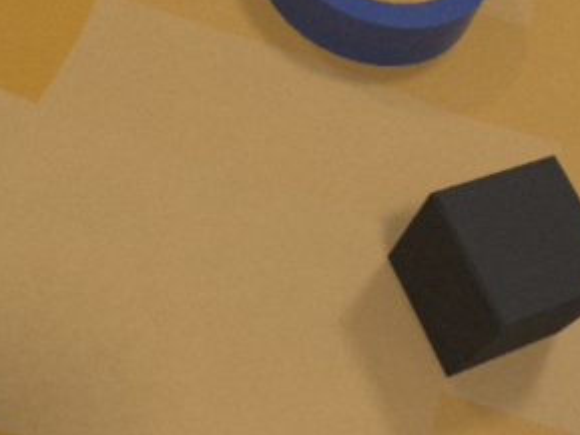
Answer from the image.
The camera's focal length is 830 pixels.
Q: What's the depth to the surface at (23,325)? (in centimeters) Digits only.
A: 27.6
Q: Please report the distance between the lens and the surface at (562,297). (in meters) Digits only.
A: 0.260
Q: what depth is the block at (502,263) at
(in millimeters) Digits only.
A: 261
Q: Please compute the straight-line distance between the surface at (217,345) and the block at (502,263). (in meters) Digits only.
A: 0.100
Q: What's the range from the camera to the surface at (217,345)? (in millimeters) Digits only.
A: 285
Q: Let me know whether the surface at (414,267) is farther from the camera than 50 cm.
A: no
